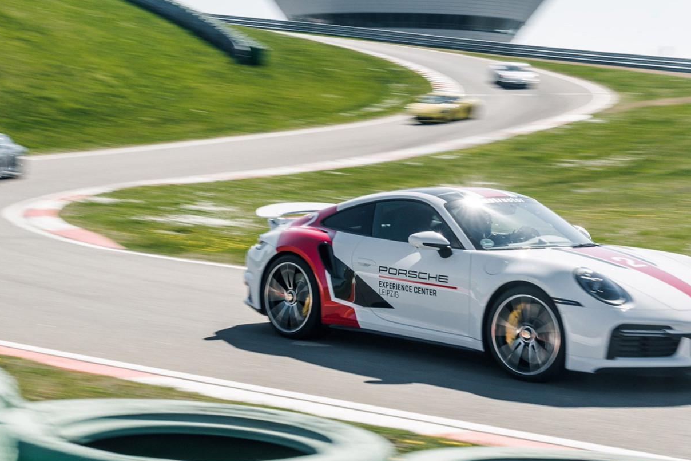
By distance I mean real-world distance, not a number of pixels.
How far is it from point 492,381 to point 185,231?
895 cm

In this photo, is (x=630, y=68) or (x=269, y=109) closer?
(x=269, y=109)

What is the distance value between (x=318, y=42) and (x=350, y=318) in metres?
52.6

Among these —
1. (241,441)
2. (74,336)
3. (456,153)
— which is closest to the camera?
(241,441)

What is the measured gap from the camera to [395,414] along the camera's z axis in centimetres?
615

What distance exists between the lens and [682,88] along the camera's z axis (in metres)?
45.2

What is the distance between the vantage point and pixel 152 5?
56707 millimetres

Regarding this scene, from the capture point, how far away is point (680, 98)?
4094cm

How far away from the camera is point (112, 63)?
43.3 meters

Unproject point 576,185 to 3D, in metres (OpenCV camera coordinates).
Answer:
(5.02, -0.97, 21.68)

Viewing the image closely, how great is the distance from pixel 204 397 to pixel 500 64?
47220 mm

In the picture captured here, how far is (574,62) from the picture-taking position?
61.1 m

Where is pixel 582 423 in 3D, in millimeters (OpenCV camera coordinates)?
(1424, 1157, 6059)

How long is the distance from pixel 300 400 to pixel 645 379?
256 centimetres

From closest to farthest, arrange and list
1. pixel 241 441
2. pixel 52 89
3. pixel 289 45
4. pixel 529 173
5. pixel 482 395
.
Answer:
pixel 241 441 → pixel 482 395 → pixel 529 173 → pixel 52 89 → pixel 289 45

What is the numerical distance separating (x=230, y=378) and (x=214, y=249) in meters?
6.81

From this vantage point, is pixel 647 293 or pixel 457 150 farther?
pixel 457 150

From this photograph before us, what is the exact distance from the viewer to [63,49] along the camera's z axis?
43795 millimetres

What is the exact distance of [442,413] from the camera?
6.20m

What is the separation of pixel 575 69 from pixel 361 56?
12.5 metres

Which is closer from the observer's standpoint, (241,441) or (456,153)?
(241,441)

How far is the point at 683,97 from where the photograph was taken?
41.4m

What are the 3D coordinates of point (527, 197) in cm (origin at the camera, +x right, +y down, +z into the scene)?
(148, -27, 814)
